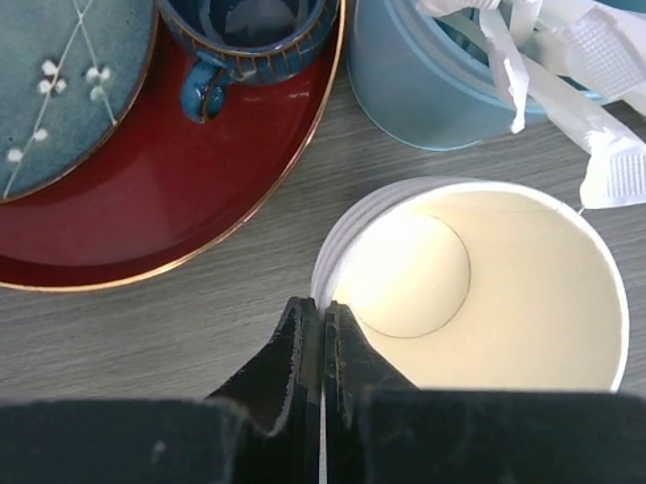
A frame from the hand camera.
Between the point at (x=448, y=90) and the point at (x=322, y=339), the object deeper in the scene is the point at (x=448, y=90).
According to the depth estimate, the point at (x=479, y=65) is 139 millimeters from the camera.
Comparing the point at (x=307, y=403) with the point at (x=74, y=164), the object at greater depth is the point at (x=74, y=164).
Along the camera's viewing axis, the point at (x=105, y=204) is 291 millimeters out.
